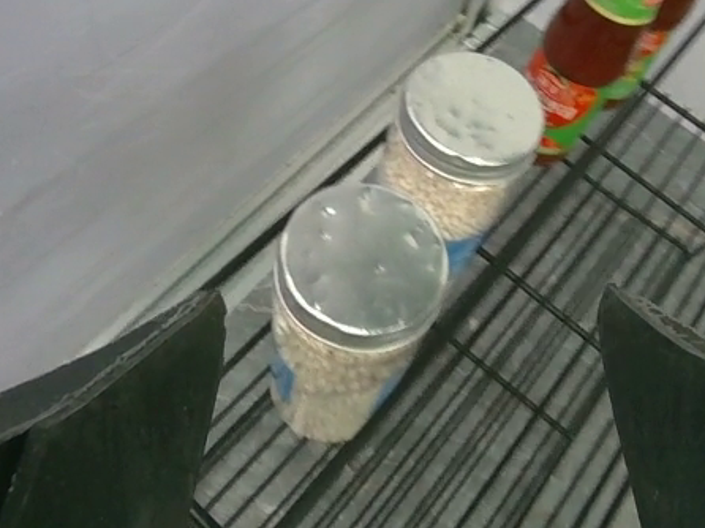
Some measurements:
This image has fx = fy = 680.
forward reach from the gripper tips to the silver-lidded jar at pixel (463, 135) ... 4.4 in.
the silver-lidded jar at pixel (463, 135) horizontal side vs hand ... Right.
